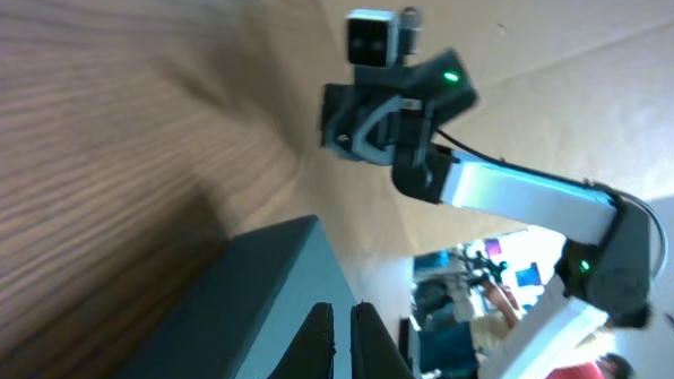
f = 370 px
[request] What is the distance between the spot at (489,54) and the spot at (316,252), measured point to point? I need it in cm.
[reply] approx 76.5 cm
[request] What's the depth to the spot at (305,315)? I need it in cm.
[reply] 23.3 cm from the camera.
[request] When you look at this photo, can you tell me which of the two, the spot at (51,179) or the spot at (613,285), is positioned farther away from the camera that took it?
[reply] The spot at (613,285) lies farther out.
[request] Who is nearer to the camera, the spot at (88,217) or the spot at (489,54)?
[reply] The spot at (88,217) is closer.
[request] Need depth of the spot at (316,252) from the camera. I need it in cm.
[reply] Roughly 27.3 cm from the viewpoint.
[request] How far back from the lens is the spot at (158,48)? I need it in cm.
[reply] Estimated at 30.4 cm.
[request] distance the spot at (158,48) and the spot at (51,179)
I need it in cm.
[reply] 15.4 cm
